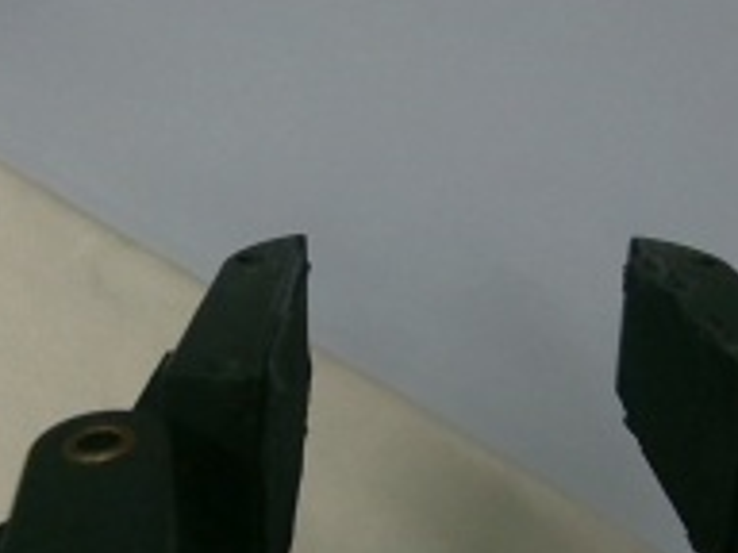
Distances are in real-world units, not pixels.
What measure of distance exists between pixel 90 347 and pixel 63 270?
0.064 ft

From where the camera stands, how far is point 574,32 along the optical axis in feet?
0.655

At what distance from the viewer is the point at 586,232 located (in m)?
0.167

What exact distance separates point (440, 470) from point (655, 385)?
57mm

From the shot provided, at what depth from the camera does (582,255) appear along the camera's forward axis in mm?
164

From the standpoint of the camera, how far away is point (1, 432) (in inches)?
5.69

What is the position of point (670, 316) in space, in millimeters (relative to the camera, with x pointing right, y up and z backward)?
(31, -4, -84)

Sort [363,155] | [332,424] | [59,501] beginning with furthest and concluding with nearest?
[363,155]
[332,424]
[59,501]

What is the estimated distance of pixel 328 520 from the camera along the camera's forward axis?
0.135 m

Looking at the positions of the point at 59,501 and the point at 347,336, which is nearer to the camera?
the point at 59,501

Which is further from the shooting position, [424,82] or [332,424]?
[424,82]

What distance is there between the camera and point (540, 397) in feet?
0.486

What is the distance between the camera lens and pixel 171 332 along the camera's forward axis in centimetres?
15.4

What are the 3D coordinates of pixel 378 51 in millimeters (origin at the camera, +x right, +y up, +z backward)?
(2, 54, -199)

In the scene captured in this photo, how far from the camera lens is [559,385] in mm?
149

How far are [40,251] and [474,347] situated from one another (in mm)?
87

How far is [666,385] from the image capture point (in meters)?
0.085

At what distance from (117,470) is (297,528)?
7.4cm

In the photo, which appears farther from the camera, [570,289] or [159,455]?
[570,289]

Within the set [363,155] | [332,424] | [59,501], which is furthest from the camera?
[363,155]

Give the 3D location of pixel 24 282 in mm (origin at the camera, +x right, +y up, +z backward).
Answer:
(-66, -1, -162)

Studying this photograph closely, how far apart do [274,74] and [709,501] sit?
0.487 ft
